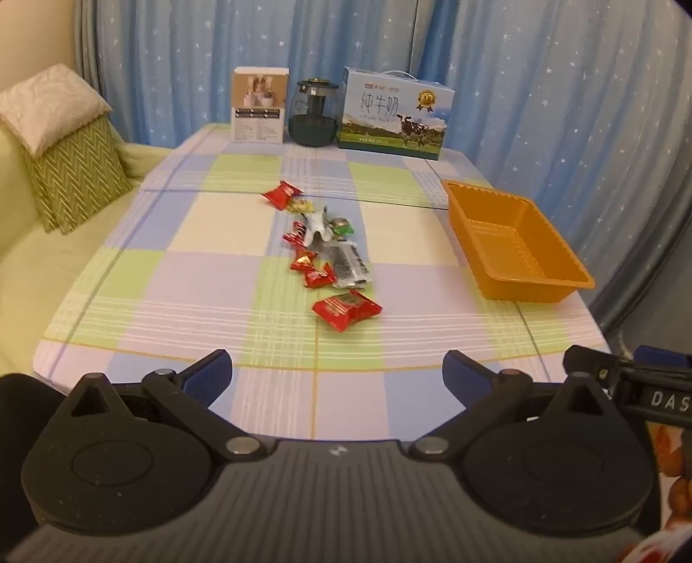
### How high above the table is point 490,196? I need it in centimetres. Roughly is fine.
Approx. 5 cm.

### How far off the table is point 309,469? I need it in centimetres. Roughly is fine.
Approx. 23 cm.

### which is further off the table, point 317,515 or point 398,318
Point 317,515.

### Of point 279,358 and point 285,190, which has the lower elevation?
Point 279,358.

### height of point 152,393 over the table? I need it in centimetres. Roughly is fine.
Approx. 21 cm.

